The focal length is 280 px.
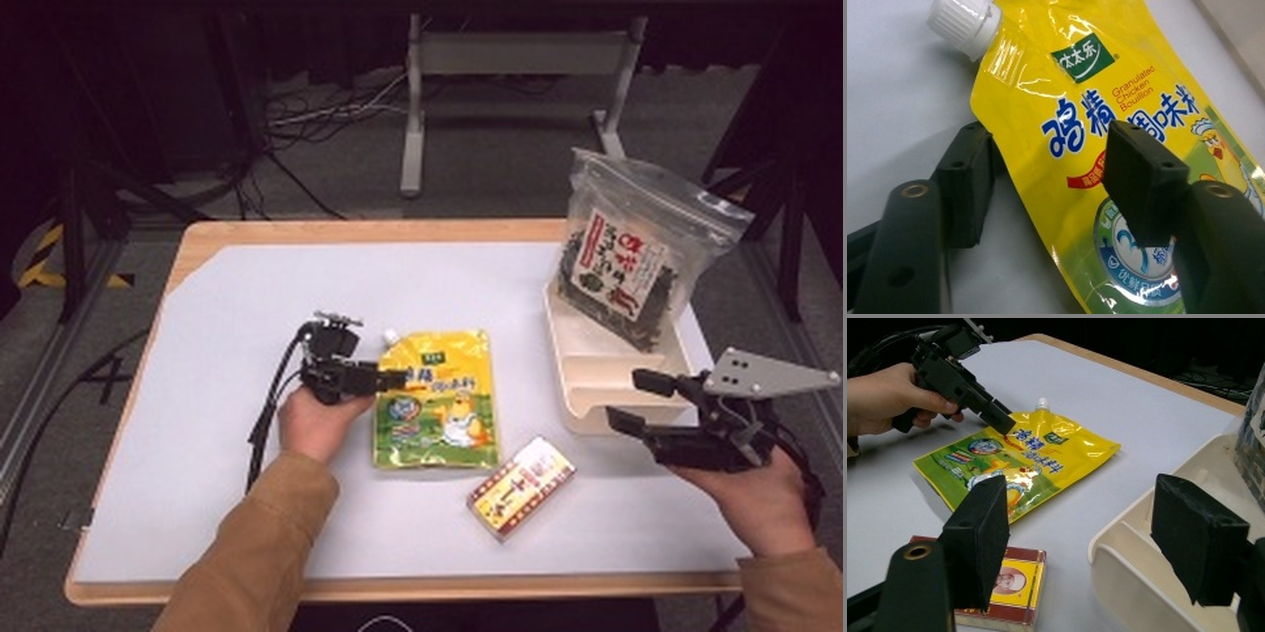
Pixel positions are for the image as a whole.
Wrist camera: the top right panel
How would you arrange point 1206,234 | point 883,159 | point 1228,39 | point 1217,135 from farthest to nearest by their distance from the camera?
point 1228,39 → point 1217,135 → point 883,159 → point 1206,234

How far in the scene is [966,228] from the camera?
71 millimetres

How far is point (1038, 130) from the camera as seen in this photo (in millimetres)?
101

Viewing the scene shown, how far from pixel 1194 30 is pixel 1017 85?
19.0 cm

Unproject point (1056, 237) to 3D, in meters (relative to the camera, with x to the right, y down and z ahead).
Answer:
(0.000, 0.026, 0.093)

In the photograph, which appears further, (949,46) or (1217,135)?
(1217,135)

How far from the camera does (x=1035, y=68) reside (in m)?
0.11

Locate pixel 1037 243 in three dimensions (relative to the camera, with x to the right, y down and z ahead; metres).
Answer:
(-0.007, 0.033, 0.106)

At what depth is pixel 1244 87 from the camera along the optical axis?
236 millimetres

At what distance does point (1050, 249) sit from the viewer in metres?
0.09

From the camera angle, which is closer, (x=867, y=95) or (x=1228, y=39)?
(x=867, y=95)

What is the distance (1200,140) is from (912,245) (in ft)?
0.46

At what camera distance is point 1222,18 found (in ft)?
0.76

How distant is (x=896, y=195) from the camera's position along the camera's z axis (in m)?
0.06

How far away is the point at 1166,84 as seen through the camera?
15.4 cm

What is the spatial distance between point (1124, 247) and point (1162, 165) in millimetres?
46

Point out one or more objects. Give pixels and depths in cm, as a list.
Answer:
- white cap (964, 24): 9.4 cm

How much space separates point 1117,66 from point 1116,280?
101mm
